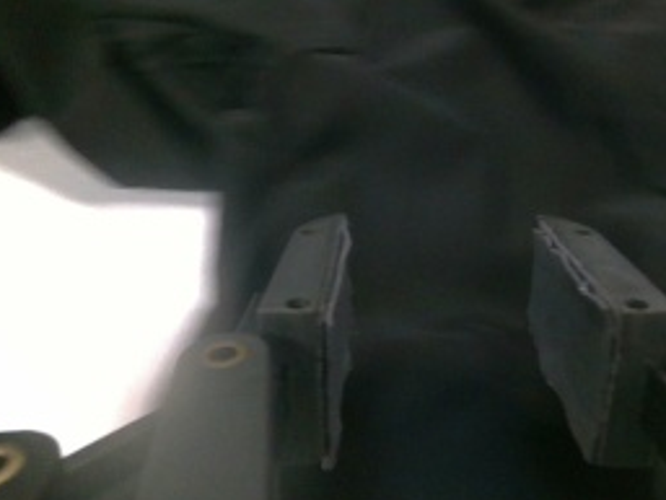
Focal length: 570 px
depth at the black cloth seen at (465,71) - 7.6in
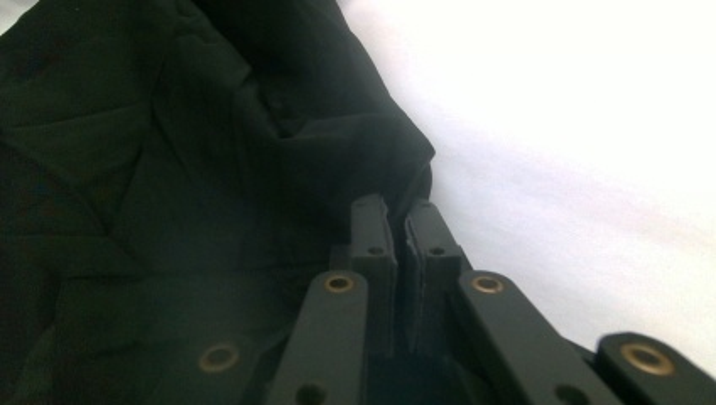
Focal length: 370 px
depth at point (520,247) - 5.2in
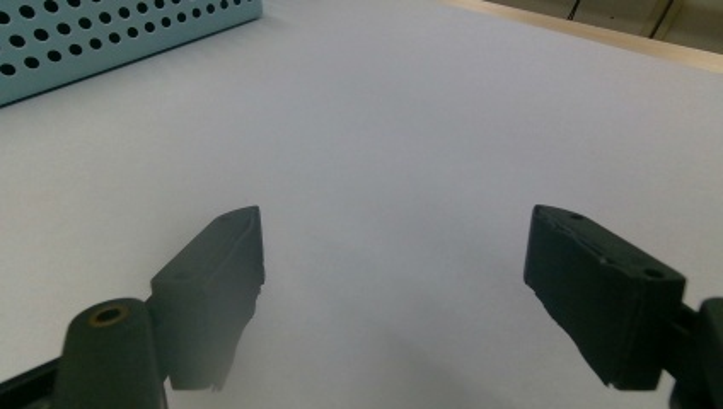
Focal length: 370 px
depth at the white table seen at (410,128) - 9.8in
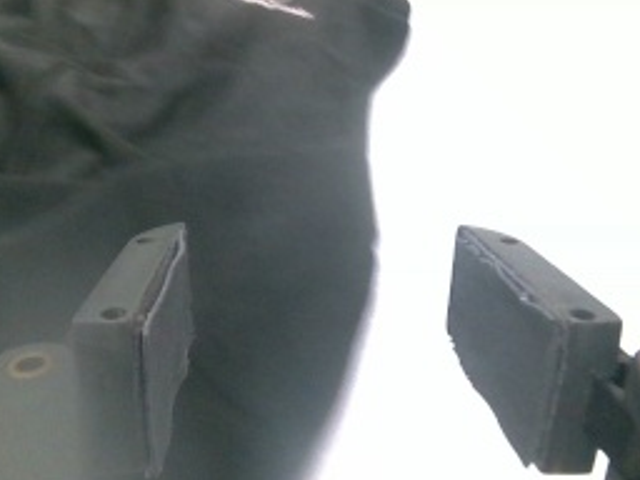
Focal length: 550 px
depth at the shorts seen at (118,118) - 9.4in
